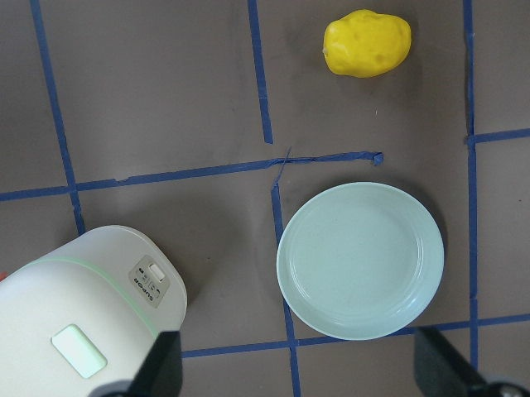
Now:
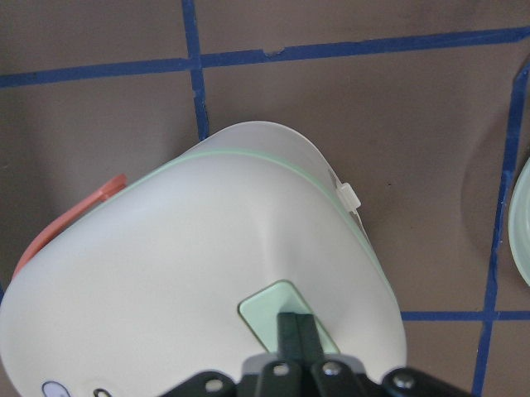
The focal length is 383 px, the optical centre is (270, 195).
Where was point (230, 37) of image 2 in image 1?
[94, 172]
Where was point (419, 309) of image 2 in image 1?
[245, 343]
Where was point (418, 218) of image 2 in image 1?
[231, 279]
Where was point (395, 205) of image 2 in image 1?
[214, 271]
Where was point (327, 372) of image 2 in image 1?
on the gripper
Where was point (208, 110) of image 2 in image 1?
[83, 217]
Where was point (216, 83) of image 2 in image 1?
[87, 200]
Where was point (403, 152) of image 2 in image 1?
[213, 237]
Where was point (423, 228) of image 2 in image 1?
[235, 285]
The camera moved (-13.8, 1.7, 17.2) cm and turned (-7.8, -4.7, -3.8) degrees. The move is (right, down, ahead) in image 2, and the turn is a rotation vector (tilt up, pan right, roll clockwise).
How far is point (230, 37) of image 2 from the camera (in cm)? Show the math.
Same point in image 1: (94, 172)
Lens distortion: small
With the camera's turn undone = (94, 172) rotated by (7.8, 4.7, 3.8) degrees = (131, 110)
Parallax in x = 131 - 230 = -99 px
Pixels from centre = 131 - 270 = -139 px
Depth = (focal length * move right - pixels from centre * move ahead) / parallax = (383 * (-13.8) - (-139) * 17.2) / (-99) = (-5285.4 - (-2390.8)) / (-99) = -2894.6 / (-99) = 29.2 cm
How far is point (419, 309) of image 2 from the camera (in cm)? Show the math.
Same point in image 1: (245, 343)
Lens distortion: small
With the camera's turn undone = (245, 343) rotated by (7.8, 4.7, 3.8) degrees = (269, 285)
Parallax in x = 269 - 419 = -150 px
Pixels from centre = 269 - 270 = -1 px
Depth = (focal length * move right - pixels from centre * move ahead) / parallax = (383 * (-13.8) - (-1) * 17.2) / (-150) = (-5285.4 - (-17.2)) / (-150) = -5268.2 / (-150) = 35.1 cm
